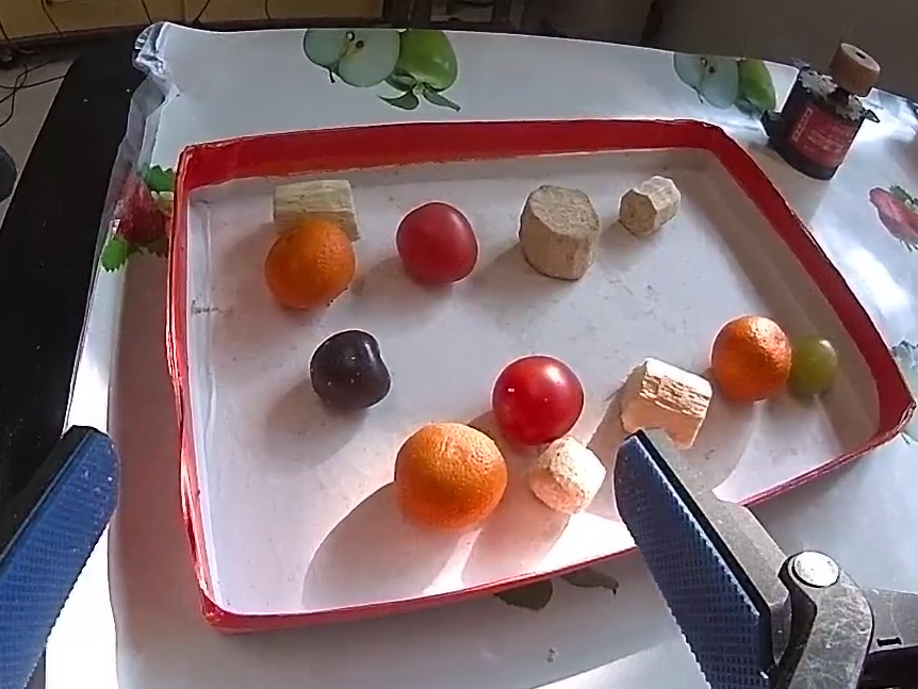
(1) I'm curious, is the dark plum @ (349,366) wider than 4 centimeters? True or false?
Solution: False.
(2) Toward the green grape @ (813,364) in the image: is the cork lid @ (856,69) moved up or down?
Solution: down
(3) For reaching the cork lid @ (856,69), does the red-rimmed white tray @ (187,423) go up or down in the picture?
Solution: up
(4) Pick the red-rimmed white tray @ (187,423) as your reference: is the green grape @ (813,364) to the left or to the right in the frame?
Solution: right
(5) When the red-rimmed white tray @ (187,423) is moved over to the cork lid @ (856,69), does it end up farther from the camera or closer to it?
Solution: farther
